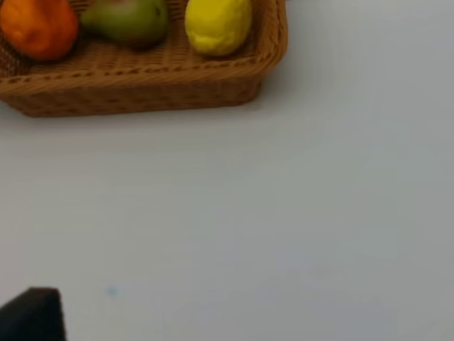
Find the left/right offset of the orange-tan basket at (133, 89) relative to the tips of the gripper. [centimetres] 13.0 centimetres to the left.
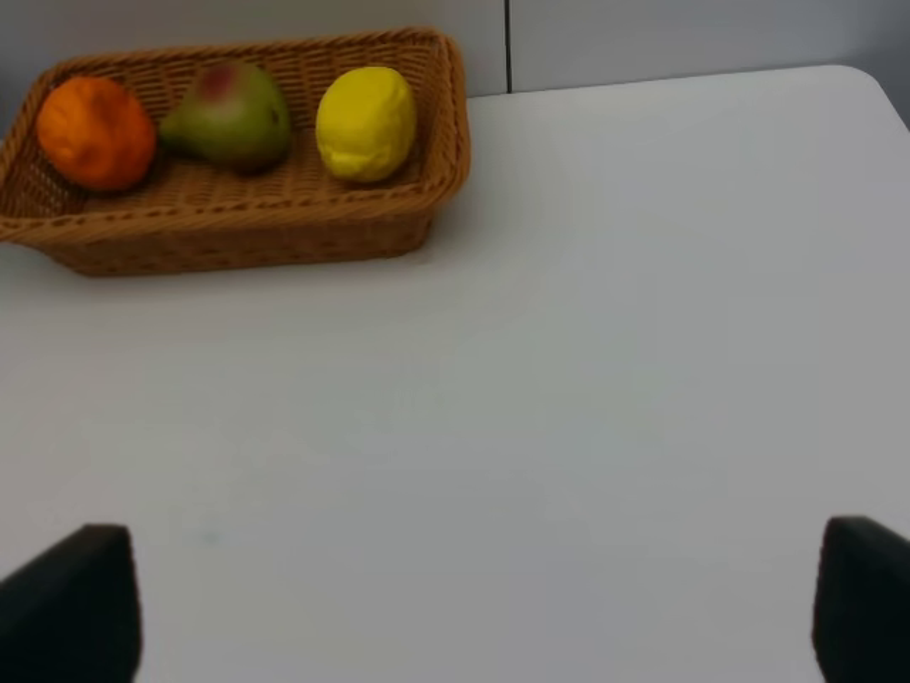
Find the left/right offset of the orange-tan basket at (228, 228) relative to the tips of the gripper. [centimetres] 13.2 centimetres to the left.
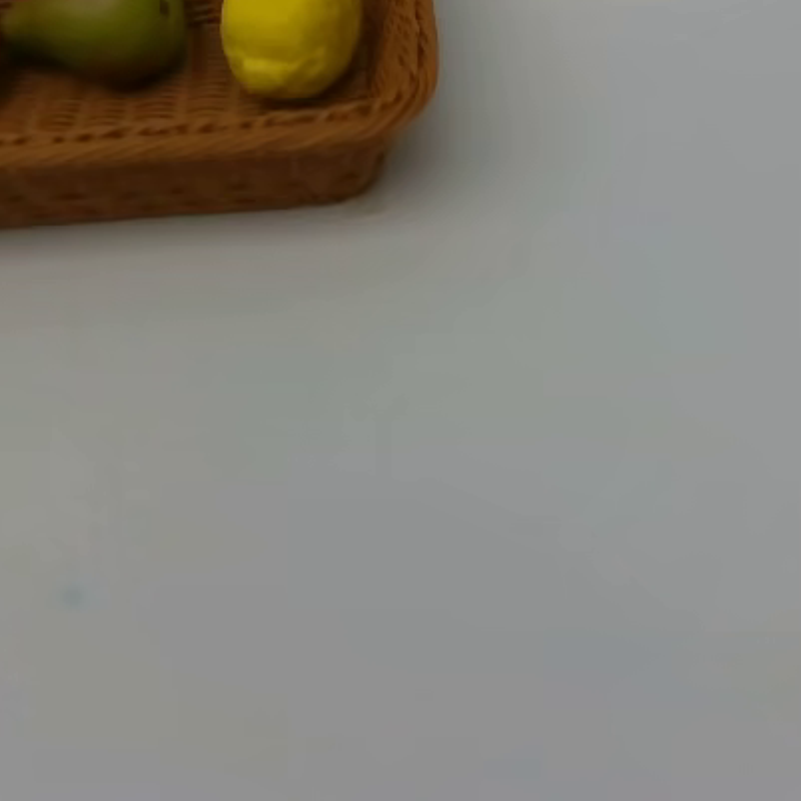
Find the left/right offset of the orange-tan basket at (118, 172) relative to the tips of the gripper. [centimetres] 12.9 centimetres to the left.
